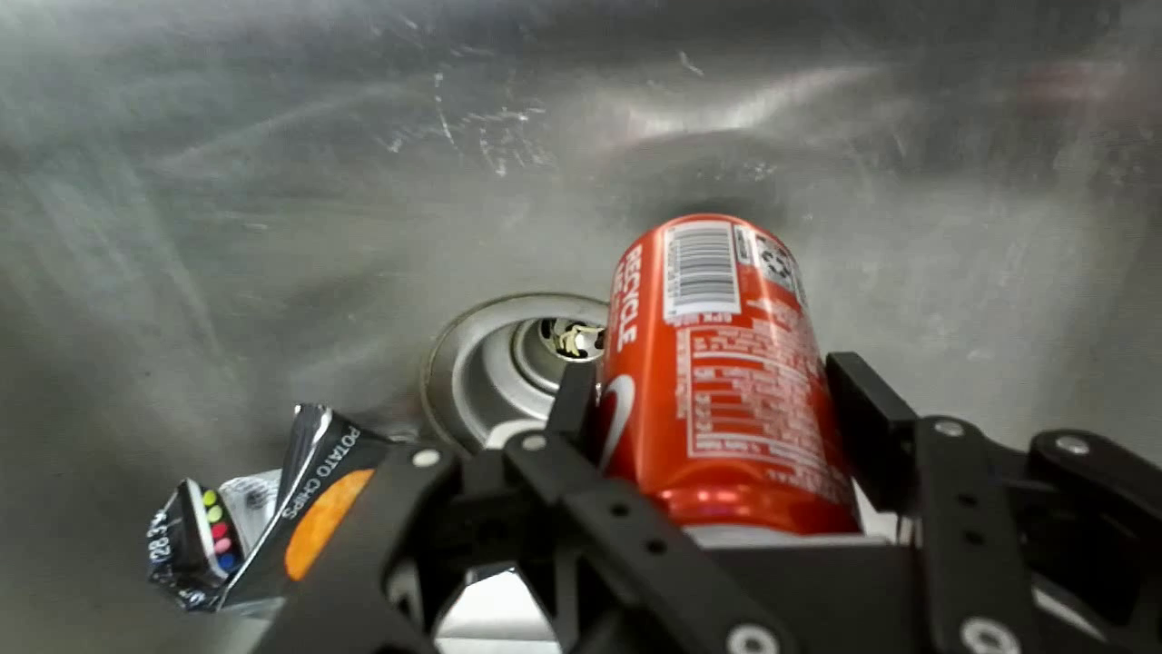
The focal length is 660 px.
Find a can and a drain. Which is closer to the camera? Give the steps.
Can: pixel (715, 432), depth ≈ 12.4 cm
Drain: pixel (506, 348), depth ≈ 30.2 cm
Depths: 12.4 < 30.2
Closer: can
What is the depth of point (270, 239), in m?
0.23
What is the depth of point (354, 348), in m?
0.27
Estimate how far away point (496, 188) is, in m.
0.22
